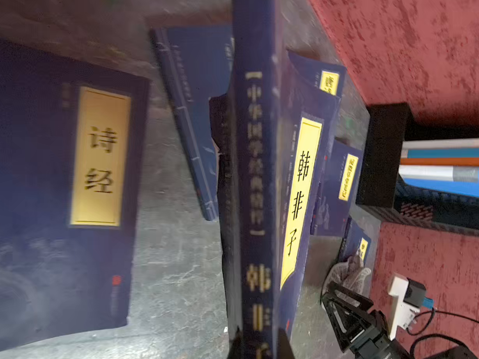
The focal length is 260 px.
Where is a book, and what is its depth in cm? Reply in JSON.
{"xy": [16, 133], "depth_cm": 16.6}
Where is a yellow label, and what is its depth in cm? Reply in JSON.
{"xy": [104, 107], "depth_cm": 18.7}
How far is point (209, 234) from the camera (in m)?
0.317
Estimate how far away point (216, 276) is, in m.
0.330
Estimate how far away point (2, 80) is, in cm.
16.0
